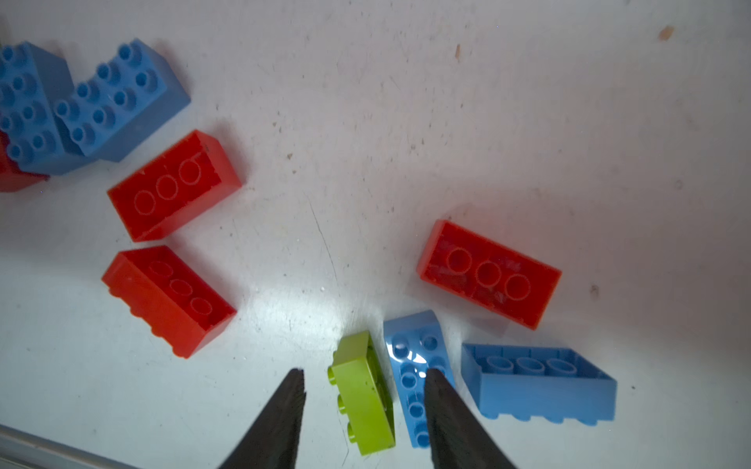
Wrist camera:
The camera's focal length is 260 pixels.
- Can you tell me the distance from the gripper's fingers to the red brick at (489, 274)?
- 3.4in
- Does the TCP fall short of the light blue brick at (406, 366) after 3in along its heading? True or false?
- false
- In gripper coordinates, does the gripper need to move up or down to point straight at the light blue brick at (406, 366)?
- down
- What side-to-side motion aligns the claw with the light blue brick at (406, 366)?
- right by 1.0in
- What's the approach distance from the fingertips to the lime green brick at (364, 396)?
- 0.9in
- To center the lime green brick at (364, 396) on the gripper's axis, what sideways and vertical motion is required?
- right by 0.1in, down by 1.7in
